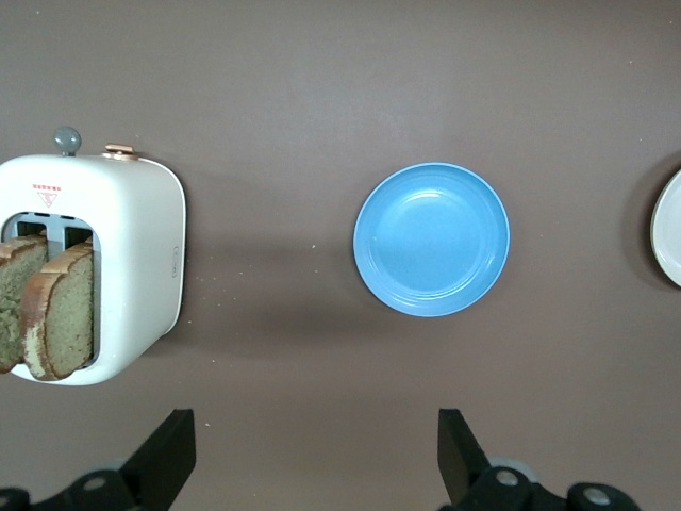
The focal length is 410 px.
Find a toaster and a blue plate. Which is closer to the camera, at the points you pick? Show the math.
Toaster: at (117, 197), depth ≈ 37.5 cm
Blue plate: at (431, 229), depth ≈ 53.8 cm
Compare the depths: 37.5 < 53.8
Closer to the camera: toaster
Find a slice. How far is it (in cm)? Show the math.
Location: (57, 293)
Edges: (56, 257), (56, 379)
Size in pixels = 379 - 257 = 122 px
Physical size ≈ 10.3 cm
Distance = focal length * physical size / size in pixels = 410 * 10.3 / 122 = 34.6 cm
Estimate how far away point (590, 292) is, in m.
0.57
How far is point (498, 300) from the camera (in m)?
0.57
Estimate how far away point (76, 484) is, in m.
0.10
